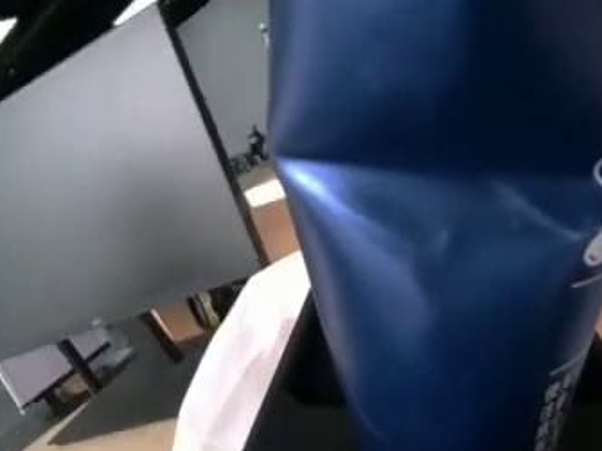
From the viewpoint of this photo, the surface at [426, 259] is fifty-two millimetres away.
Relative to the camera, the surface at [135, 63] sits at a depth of six hundred eleven millimetres.
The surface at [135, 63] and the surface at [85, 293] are two hundred eighty-eight millimetres apart.
